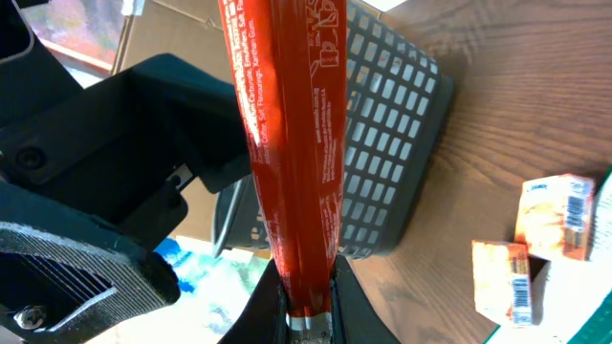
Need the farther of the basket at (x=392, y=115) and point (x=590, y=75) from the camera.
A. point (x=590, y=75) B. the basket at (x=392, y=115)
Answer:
B. the basket at (x=392, y=115)
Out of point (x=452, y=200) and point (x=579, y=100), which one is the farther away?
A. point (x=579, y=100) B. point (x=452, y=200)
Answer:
B. point (x=452, y=200)
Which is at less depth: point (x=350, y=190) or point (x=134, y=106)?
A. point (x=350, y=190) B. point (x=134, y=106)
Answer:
B. point (x=134, y=106)
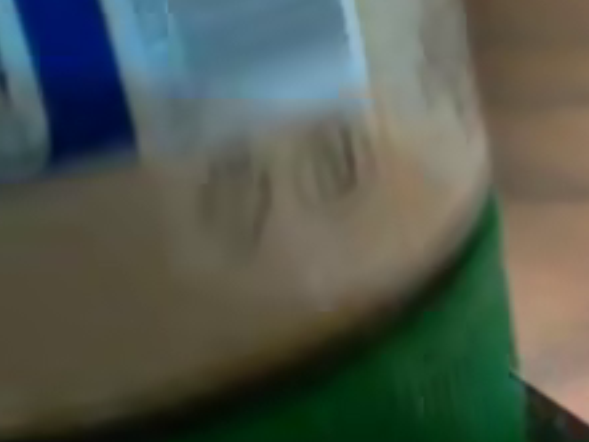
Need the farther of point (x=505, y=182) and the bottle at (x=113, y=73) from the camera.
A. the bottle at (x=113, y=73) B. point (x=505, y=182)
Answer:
B. point (x=505, y=182)
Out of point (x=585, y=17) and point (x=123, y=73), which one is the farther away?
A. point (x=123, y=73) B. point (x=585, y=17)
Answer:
B. point (x=585, y=17)
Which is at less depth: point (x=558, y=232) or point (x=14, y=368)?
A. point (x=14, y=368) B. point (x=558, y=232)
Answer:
A. point (x=14, y=368)
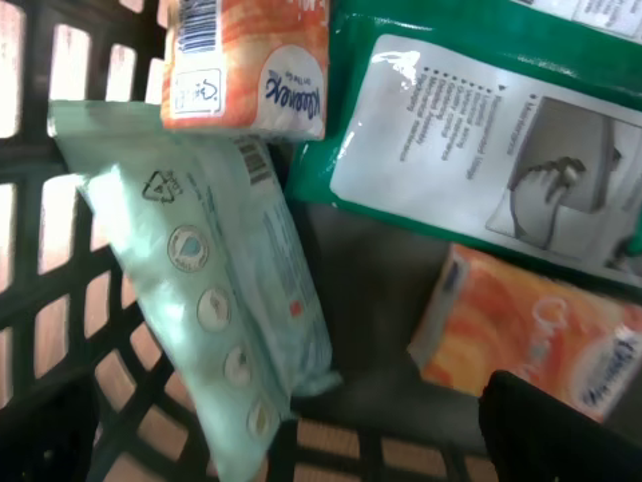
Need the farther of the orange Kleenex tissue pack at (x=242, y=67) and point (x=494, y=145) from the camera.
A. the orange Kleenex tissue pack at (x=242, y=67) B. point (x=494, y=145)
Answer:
B. point (x=494, y=145)
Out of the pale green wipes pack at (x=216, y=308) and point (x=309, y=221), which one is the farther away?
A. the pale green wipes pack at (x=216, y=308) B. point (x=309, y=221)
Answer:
B. point (x=309, y=221)
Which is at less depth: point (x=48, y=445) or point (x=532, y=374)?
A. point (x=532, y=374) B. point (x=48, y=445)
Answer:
B. point (x=48, y=445)
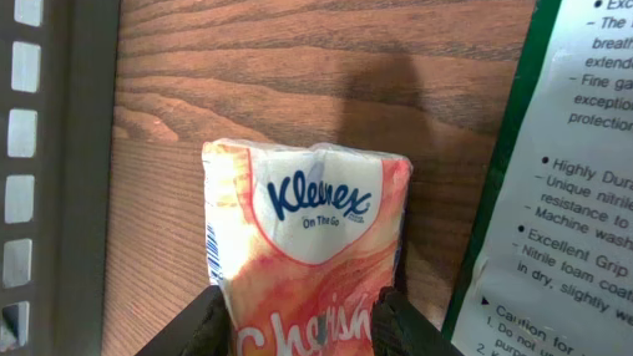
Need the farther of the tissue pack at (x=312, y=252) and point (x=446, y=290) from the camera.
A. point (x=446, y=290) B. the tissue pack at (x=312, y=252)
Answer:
A. point (x=446, y=290)
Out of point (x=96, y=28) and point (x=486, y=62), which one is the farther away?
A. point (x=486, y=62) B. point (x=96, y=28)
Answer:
B. point (x=96, y=28)
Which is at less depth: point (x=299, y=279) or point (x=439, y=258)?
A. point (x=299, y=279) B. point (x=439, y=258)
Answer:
A. point (x=299, y=279)
